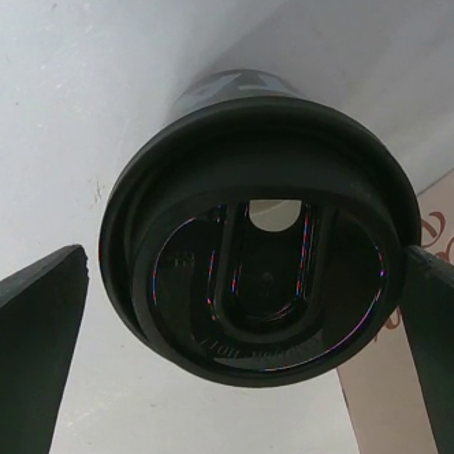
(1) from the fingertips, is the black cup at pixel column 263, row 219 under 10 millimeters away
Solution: no
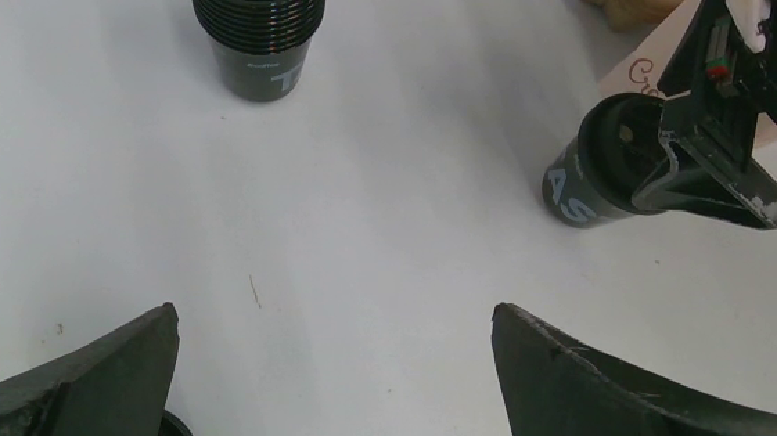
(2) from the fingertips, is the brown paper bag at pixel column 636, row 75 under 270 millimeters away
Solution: no
